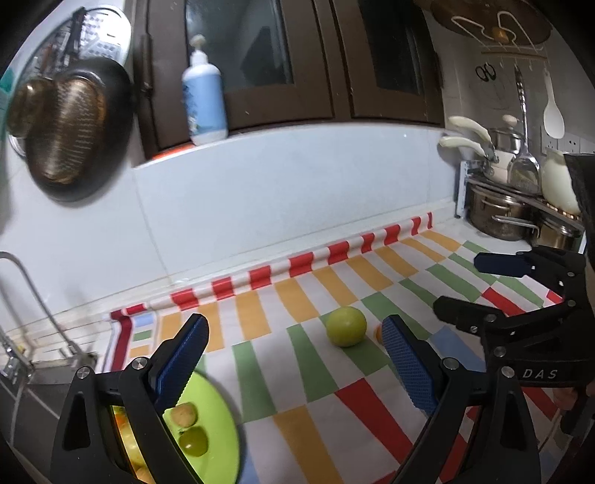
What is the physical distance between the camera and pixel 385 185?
426 millimetres

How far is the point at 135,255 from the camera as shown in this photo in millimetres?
308

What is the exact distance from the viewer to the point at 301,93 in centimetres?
35.7

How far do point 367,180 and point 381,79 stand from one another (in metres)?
0.269

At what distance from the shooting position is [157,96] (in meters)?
0.270

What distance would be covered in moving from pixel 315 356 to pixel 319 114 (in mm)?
417

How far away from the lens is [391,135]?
0.383 metres

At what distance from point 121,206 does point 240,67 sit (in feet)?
1.038

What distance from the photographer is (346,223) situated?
42.9cm

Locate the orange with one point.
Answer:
(378, 333)

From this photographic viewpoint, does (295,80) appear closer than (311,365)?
No

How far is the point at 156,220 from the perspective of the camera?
302mm

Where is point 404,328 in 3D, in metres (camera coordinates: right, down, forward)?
(0.050, 0.035, 0.092)

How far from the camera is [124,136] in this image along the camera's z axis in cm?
22.1

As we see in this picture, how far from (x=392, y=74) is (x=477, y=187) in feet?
1.156

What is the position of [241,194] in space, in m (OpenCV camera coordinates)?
(-0.081, -0.091, 0.338)

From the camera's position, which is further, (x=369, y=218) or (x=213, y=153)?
(x=369, y=218)

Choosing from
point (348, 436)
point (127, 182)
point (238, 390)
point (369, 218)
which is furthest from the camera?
point (369, 218)

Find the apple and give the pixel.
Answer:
(346, 327)
